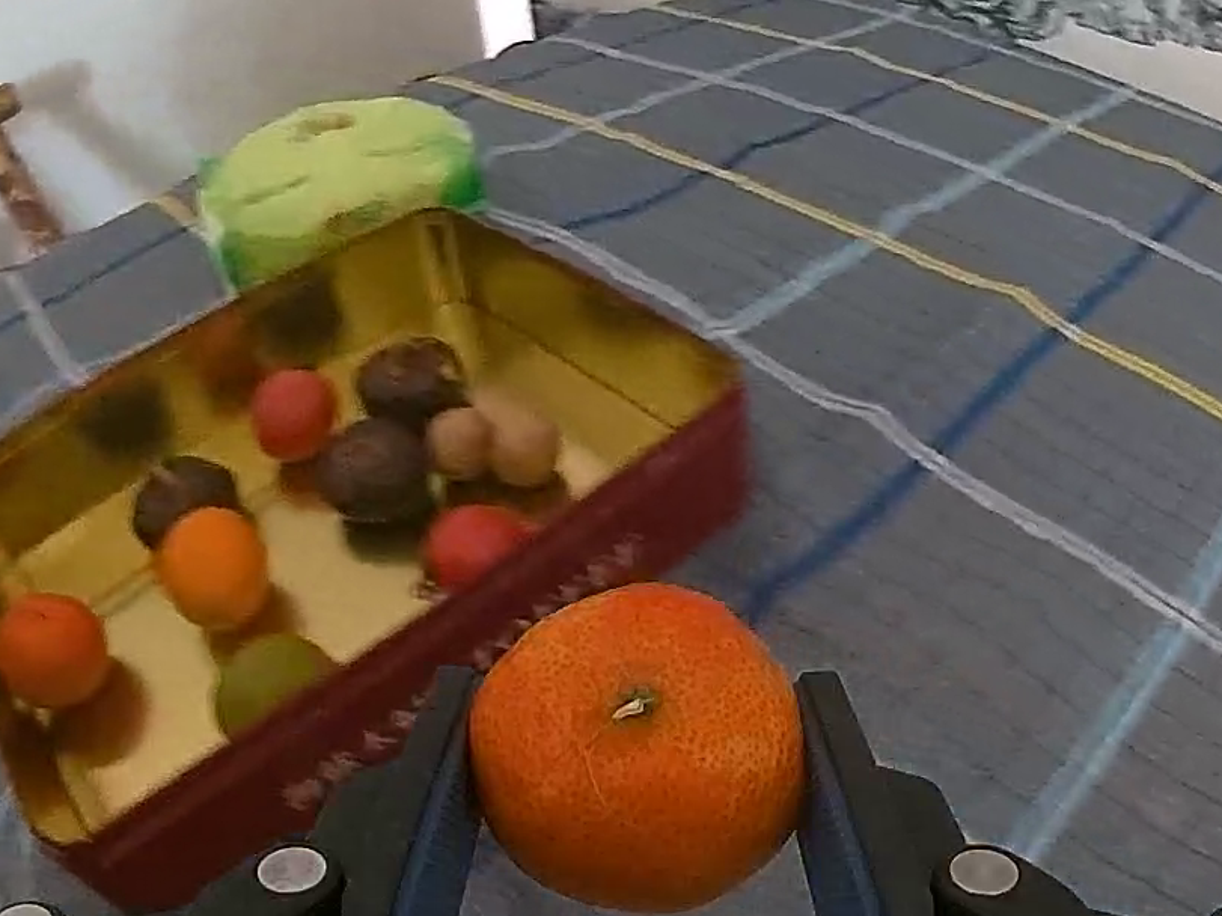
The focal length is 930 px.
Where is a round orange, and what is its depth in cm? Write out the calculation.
Location: (632, 734)
Edge pixels: (477, 792), (797, 712)
Size in pixels = sqrt((797 - 477)^2 + (792 - 712)^2) = 330 px
Actual size ≈ 3.7 cm
Distance from the camera = focal length * actual size / size in pixels = 930 * 3.7 / 330 = 10.4 cm
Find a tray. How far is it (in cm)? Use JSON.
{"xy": [347, 585], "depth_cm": 28.9}
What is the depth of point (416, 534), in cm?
30.3
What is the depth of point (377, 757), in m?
0.23
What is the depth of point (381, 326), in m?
0.38
